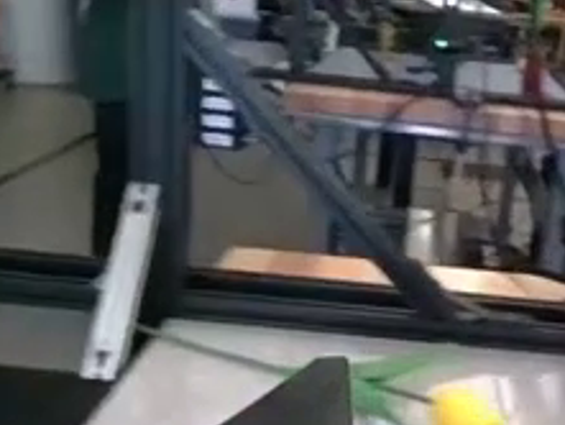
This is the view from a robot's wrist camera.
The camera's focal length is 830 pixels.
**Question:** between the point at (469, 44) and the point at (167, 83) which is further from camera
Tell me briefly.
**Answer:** The point at (469, 44), by depth.

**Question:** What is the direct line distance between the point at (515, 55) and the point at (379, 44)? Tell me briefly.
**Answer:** Roughly 0.37 m.

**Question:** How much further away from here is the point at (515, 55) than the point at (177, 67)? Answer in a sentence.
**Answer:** I'd say 1.58 m.

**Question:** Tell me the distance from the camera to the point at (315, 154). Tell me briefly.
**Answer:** Maybe 0.63 m.

